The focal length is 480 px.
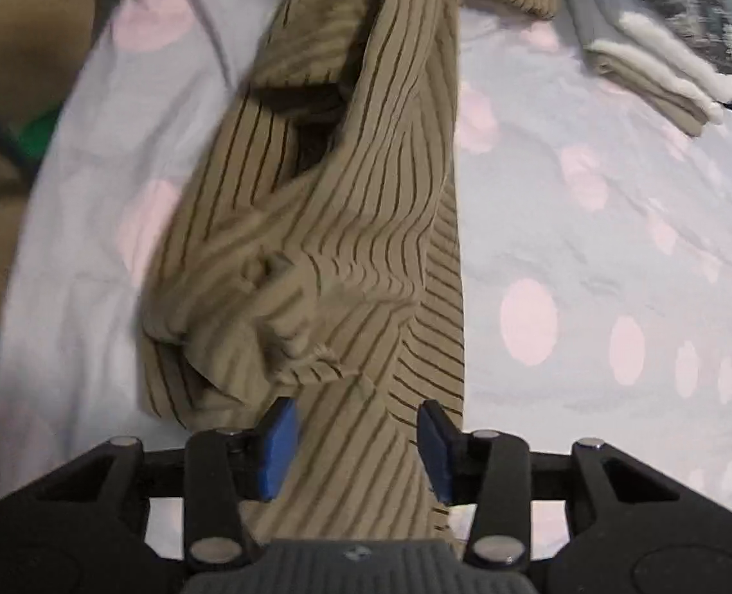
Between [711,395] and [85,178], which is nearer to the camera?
[85,178]

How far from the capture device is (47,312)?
229mm

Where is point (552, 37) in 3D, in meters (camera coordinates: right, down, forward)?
(0.198, -0.280, 0.432)

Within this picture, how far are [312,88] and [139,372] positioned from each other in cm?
19.8

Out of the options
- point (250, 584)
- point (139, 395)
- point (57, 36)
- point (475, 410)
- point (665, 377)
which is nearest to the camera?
point (250, 584)

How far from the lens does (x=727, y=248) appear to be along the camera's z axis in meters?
0.55

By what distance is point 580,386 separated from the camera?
1.257ft

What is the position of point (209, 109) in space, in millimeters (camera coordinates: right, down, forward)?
(-99, -119, 276)

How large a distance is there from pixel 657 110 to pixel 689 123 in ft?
0.28

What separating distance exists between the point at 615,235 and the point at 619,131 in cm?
13.3

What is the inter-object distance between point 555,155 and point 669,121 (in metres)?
0.28

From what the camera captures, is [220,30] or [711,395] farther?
[711,395]

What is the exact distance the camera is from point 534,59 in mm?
413

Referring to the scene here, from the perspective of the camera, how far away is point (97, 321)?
23.8 cm

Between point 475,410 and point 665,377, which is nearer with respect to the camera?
point 475,410

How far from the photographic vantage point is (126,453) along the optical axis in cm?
8.2

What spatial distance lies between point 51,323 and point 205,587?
242 mm

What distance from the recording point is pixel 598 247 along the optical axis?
0.41 metres

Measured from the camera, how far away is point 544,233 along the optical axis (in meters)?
0.39

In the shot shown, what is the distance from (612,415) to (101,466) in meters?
0.43

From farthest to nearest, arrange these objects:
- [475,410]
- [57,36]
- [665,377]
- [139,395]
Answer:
1. [57,36]
2. [665,377]
3. [475,410]
4. [139,395]

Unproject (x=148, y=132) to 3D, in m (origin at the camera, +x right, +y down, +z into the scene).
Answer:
(-0.134, -0.102, 0.262)

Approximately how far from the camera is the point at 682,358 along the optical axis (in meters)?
0.46
